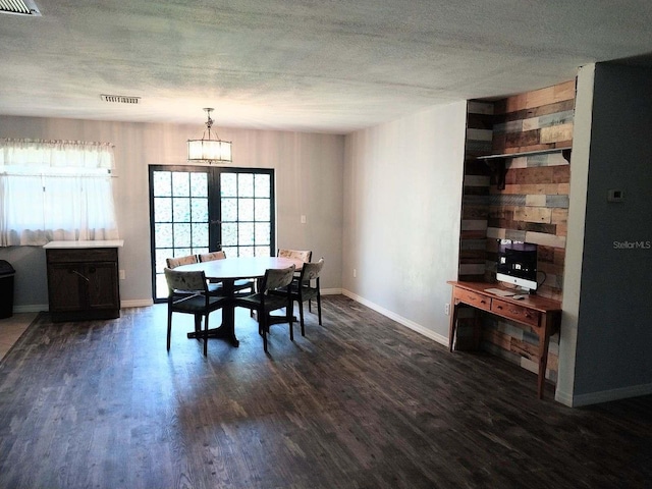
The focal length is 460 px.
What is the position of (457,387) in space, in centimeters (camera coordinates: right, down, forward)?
(106, 115, 369)

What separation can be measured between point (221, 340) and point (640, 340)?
3735 mm

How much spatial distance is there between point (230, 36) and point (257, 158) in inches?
154

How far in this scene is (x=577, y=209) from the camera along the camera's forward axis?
3283 mm

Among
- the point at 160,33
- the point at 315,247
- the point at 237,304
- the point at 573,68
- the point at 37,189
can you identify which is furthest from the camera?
the point at 315,247

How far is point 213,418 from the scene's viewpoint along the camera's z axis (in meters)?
3.14

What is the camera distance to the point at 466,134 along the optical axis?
4.39 m

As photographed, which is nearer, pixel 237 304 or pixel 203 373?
pixel 203 373

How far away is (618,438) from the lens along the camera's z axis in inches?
115

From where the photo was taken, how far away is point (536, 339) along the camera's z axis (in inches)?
155

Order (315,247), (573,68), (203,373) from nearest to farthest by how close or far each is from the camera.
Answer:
(573,68) < (203,373) < (315,247)

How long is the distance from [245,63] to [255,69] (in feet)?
0.54

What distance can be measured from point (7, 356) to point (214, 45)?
3.50 meters

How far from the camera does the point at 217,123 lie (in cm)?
602

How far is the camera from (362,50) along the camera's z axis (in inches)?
114

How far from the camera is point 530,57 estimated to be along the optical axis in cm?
299

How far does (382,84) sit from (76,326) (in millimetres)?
4280

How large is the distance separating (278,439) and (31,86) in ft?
11.8

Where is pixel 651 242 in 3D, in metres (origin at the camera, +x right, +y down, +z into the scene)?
(2.44, -0.01, 3.45)

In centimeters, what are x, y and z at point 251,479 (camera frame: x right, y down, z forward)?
(-40, 126, 247)

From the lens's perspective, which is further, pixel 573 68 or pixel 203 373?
pixel 203 373

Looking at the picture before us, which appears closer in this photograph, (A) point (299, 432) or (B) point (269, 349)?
(A) point (299, 432)

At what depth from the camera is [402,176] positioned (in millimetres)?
5441
